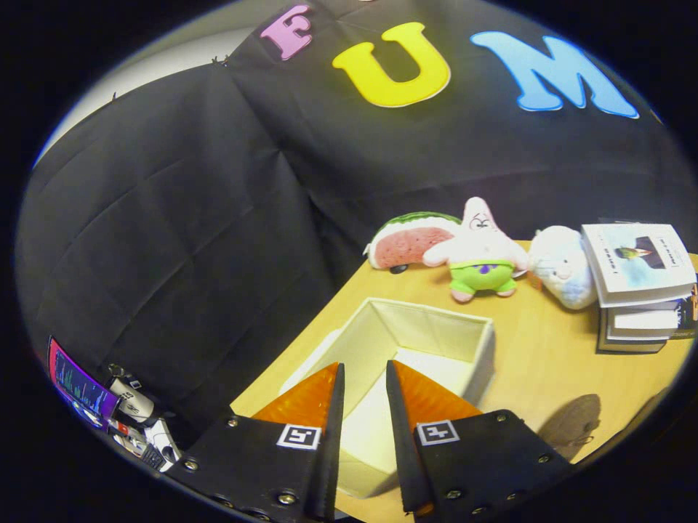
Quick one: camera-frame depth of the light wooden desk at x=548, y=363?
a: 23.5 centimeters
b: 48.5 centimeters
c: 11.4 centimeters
a
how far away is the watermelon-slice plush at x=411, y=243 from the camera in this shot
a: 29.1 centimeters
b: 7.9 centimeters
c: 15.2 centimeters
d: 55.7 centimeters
d
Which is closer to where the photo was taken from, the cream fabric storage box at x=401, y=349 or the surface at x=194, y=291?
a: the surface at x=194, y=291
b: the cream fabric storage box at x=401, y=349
b
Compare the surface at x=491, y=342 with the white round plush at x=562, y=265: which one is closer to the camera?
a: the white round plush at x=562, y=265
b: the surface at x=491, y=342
b
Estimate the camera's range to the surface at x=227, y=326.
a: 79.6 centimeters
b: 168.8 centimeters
a
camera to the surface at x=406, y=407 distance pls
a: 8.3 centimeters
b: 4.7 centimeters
a
